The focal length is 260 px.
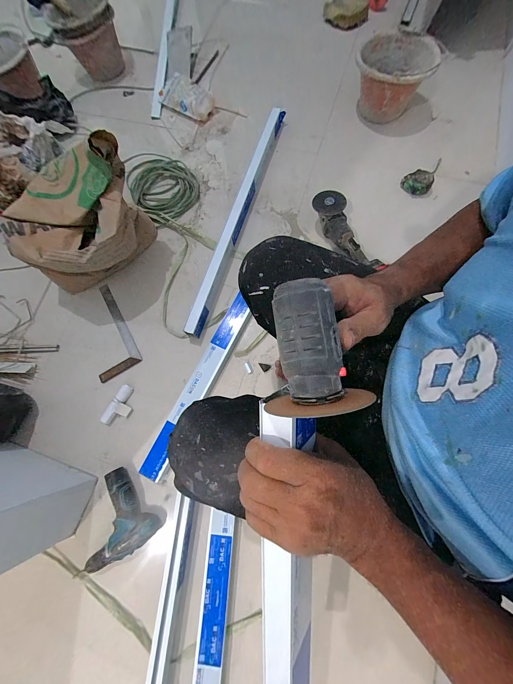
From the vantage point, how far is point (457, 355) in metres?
0.248

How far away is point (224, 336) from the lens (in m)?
0.760

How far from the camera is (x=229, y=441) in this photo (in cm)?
32.1

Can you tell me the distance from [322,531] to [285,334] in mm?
168

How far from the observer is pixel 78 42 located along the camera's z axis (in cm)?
97.0

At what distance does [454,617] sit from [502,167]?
122.7cm

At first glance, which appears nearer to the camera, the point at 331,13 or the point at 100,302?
the point at 100,302

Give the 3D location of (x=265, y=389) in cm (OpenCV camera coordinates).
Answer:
(2.6, 13.6, 74.5)

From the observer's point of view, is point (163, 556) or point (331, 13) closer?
point (163, 556)

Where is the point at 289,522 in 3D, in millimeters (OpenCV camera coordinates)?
(27, 149, 217)

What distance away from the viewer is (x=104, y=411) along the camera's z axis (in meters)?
0.730

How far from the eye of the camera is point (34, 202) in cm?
66.1

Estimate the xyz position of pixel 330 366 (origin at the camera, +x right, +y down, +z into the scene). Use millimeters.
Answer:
(58, 20, 206)

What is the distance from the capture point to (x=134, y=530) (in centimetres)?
63.5

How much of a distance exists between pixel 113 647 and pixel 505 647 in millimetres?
799

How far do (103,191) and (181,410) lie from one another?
0.583m

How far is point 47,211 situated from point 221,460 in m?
0.763

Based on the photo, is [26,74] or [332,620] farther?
[26,74]

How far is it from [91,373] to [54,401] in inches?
4.94

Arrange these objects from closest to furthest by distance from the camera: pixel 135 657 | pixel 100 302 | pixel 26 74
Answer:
pixel 135 657 → pixel 100 302 → pixel 26 74

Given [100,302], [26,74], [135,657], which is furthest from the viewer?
[26,74]

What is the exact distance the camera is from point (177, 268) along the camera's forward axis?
85.4 centimetres

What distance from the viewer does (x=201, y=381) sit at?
0.727 metres
